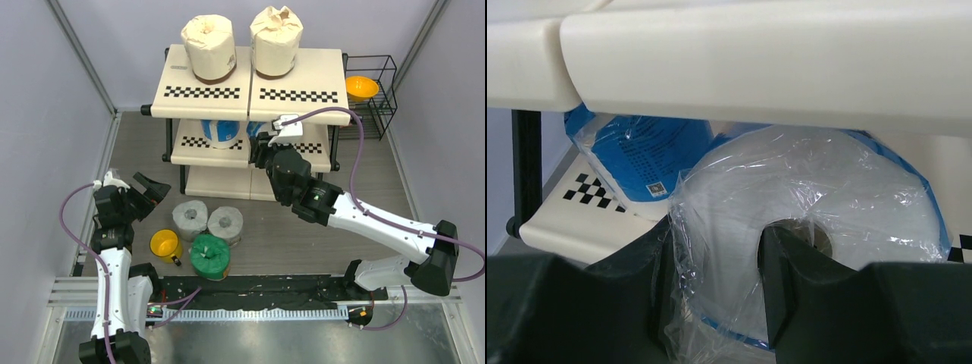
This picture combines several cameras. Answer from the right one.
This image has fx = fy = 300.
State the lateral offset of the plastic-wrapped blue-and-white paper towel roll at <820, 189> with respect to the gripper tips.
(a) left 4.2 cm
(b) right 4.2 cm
(b) right 4.2 cm

